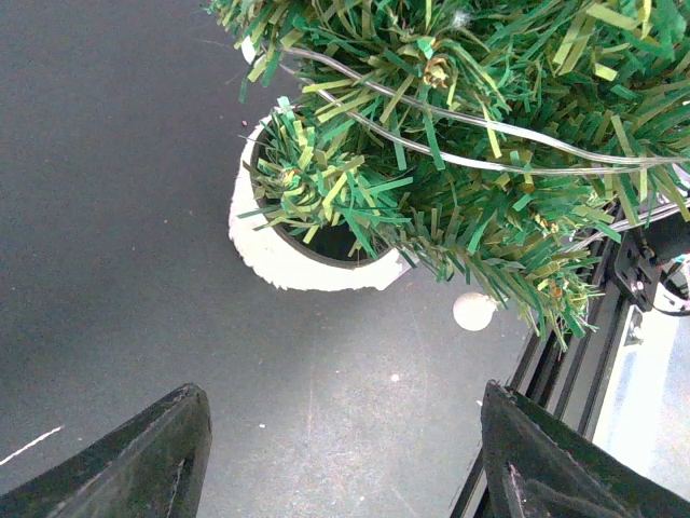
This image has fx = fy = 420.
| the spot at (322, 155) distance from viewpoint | 94 millimetres. |
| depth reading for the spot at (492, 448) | 89 millimetres. |
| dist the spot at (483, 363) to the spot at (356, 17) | 306 millimetres. |
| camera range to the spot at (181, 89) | 285 millimetres. |
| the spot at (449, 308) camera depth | 338 millimetres. |
